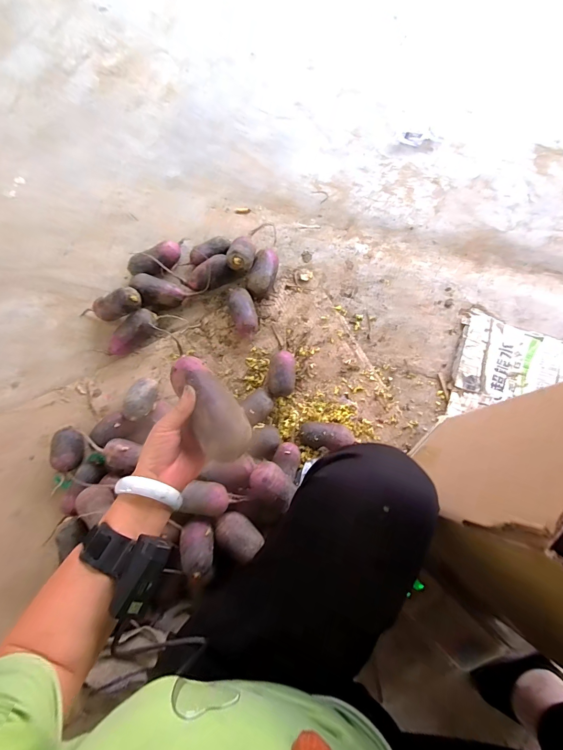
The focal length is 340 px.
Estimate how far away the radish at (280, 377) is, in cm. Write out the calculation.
Opposite edges: (284, 350), (276, 398)
Actual size ≈ 10.8 cm
Size in pixels = √((284 − 276)² + (398 − 350)²) = 49 px
Distance from the camera = focal length × actual size / size in pixels = 340 × 10.8 / 49 = 74.9 cm
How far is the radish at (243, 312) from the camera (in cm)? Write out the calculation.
Opposite edges: (235, 288), (249, 336)
Actual size ≈ 11.7 cm
Size in pixels = √((249 − 235)² + (336 − 288)²) = 50 px
Distance from the camera = focal length × actual size / size in pixels = 340 × 11.7 / 50 = 79.6 cm
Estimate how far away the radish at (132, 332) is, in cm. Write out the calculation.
Opposite edges: (108, 354), (155, 313)
Actual size ≈ 14.4 cm
Size in pixels = √((155 − 108)² + (354 − 313)²) = 62 px
Distance from the camera = focal length × actual size / size in pixels = 340 × 14.4 / 62 = 79.0 cm
